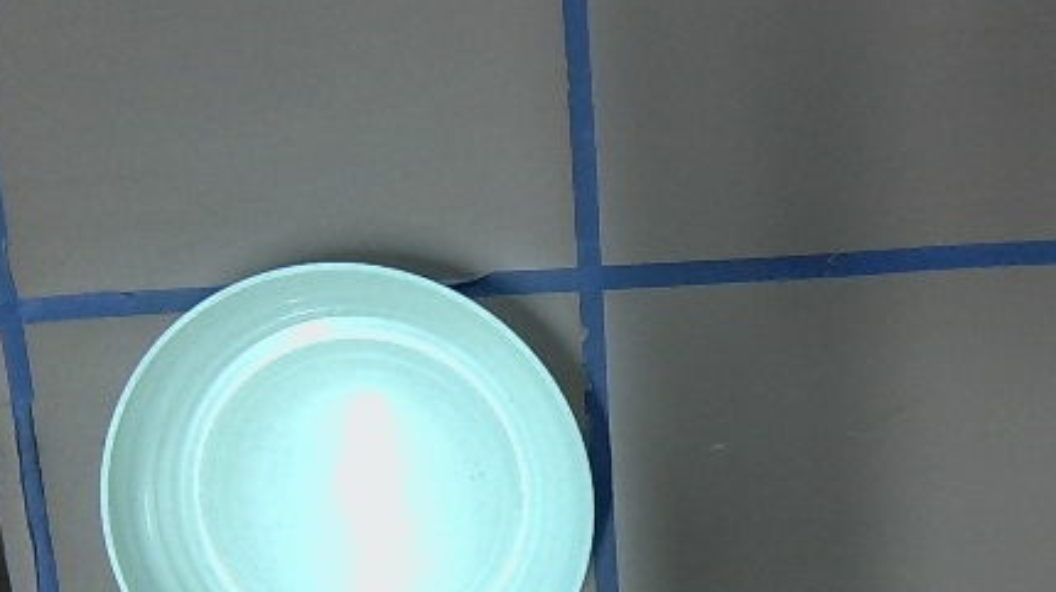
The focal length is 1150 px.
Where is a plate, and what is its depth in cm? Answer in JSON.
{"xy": [349, 490], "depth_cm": 48.1}
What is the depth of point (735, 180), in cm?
46.7
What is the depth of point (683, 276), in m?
0.47
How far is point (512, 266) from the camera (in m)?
0.47
